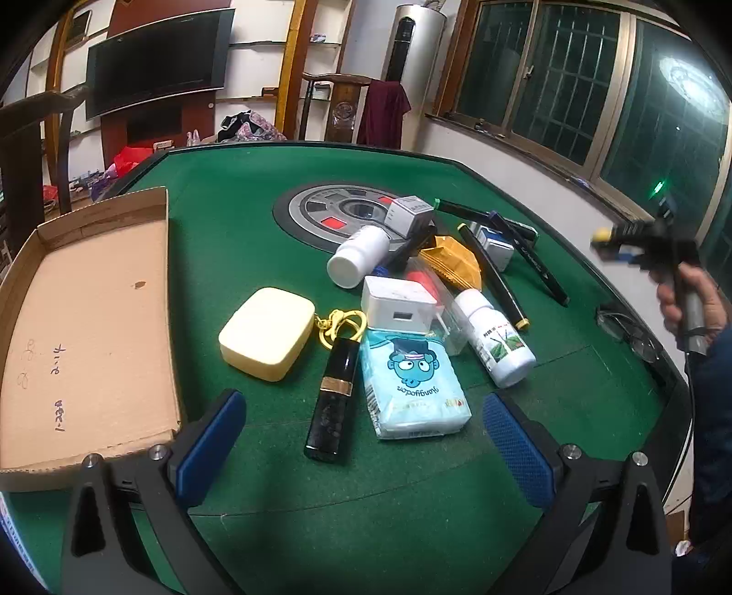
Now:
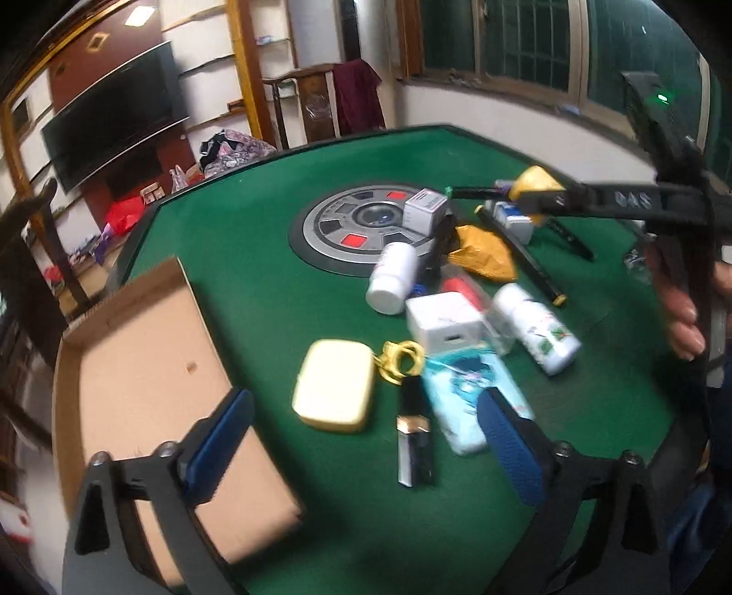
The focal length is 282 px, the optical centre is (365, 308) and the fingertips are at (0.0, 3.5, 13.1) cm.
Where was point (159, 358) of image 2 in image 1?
[115, 270]
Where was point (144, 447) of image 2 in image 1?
[68, 342]
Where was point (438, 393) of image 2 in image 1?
[373, 366]
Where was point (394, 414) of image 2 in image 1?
[320, 378]
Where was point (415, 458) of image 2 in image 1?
[327, 421]
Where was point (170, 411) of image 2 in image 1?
[106, 314]
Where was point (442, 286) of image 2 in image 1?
[406, 275]
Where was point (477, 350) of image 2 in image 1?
[425, 337]
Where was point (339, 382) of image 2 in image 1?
[273, 325]
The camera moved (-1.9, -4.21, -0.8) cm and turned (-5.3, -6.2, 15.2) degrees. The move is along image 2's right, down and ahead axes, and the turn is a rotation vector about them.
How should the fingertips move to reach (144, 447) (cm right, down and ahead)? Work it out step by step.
Match in image 1: (68, 342)
Lens distortion: large, but it mostly cancels out here
With the camera's turn undone = (68, 342) rotated by (5.3, 6.2, -15.2) degrees = (143, 378)
Disparity in y = 378 − 447 = -69 px
Pixels from centre = 378 − 308 = 70 px
Depth = (focal length × move down − pixels from centre × move ahead) / disparity = (282 × (-4.21) − 70 × (-0.8)) / (-69) = (-1187.22 − (-56)) / (-69) = -1131.22 / (-69) = 16.4 cm
Right of the camera ≈ -19.1 cm
Down from the camera ≈ 12.1 cm
From the fingertips = (right, down, depth) − fingertips = (-19.1, 12.1, 16.4) − (0.0, 3.5, 13.1) = (-19.1, 8.6, 3.3) cm
Would closing now pinch that exact spot? no
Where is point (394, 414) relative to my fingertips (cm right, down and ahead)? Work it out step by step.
Match in image 1: (320, 378)
Lens distortion: too large to triangulate
Estimated depth ≈ 18.6 cm
Right of the camera ≈ 2.0 cm
Down from the camera ≈ 7.4 cm
From the fingertips = (right, down, depth) − fingertips = (2.0, 7.4, 18.6) − (0.0, 3.5, 13.1) = (2.0, 3.9, 5.5) cm
Would closing now pinch that exact spot? no
